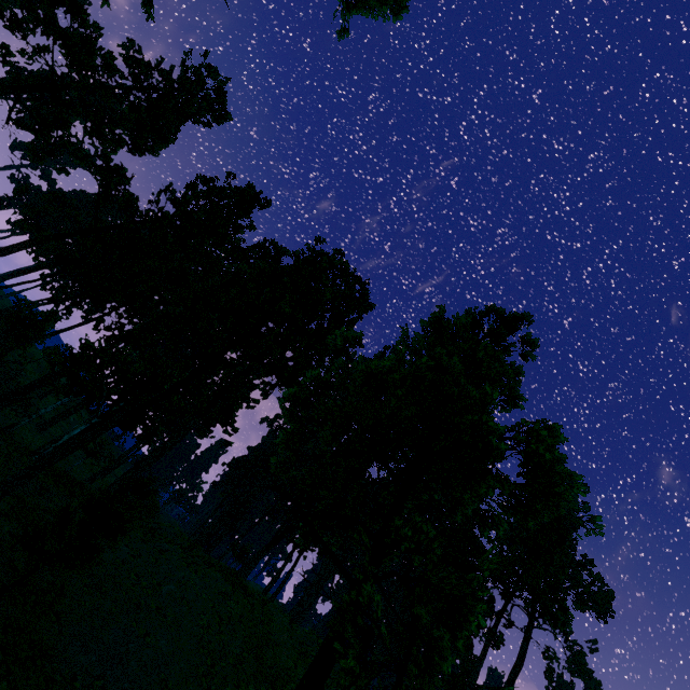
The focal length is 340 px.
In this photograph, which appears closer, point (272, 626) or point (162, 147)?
point (272, 626)

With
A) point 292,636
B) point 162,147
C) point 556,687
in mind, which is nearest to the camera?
point 292,636

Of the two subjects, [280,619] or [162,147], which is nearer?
[280,619]

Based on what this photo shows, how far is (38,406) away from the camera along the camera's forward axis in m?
47.4

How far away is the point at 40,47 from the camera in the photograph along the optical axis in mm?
28156

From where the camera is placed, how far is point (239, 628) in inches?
873

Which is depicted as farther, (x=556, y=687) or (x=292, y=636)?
(x=556, y=687)

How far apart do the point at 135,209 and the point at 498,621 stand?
2211 inches

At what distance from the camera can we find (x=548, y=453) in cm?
812

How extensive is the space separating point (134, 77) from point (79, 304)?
4047cm

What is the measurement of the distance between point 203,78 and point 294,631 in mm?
52559

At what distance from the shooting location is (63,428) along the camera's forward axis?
5672cm

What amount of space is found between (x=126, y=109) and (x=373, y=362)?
118ft

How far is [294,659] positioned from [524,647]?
176 ft

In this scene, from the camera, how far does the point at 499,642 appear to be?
129 feet

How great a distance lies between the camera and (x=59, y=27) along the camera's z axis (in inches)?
988

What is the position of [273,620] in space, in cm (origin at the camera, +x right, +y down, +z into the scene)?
(-540, 2075, 2598)

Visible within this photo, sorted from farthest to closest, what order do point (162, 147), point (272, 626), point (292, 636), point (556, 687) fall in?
point (556, 687)
point (162, 147)
point (292, 636)
point (272, 626)

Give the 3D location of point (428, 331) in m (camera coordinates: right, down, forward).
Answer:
(3.45, -0.56, 14.25)

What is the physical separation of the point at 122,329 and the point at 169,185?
1347 inches

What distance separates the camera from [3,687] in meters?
11.5

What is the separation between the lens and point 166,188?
2791cm

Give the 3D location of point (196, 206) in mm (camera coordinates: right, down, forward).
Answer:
(-12971, -12122, 30188)
